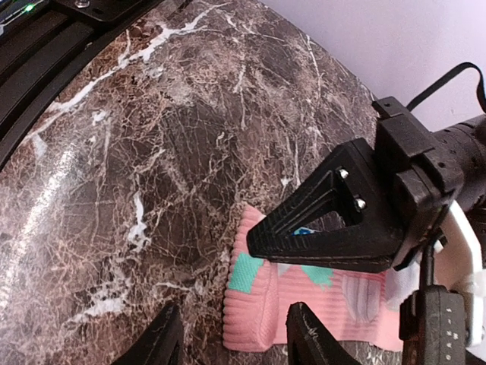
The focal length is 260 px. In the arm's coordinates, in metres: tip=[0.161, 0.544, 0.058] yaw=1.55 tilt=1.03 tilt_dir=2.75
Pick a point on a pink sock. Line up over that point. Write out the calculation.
Pink sock: pixel (346, 299)
Where the gripper would land: (193, 312)
Error right in the picture: about 0.115 m
Error up in the picture: about 0.004 m
Picture right, in the arm's axes = (cos(yaw), sin(yaw)) = (cos(1.55), sin(1.55)) = (0.021, 1.000)
Picture up, in the arm's axes = (-sin(yaw), cos(yaw)) = (-1.000, 0.021)
Move = error right * picture right + error up * picture up = 0.115 * (0.021, 1.000) + 0.004 * (-1.000, 0.021) = (-0.002, 0.115) m
Goal = tip + move = (0.161, 0.544) + (-0.002, 0.115) = (0.159, 0.659) m
Distance to move = sqrt((-0.002)^2 + 0.115^2) = 0.115 m
Lined up to begin with (within 0.02 m)? 0.115 >= 0.02, so no
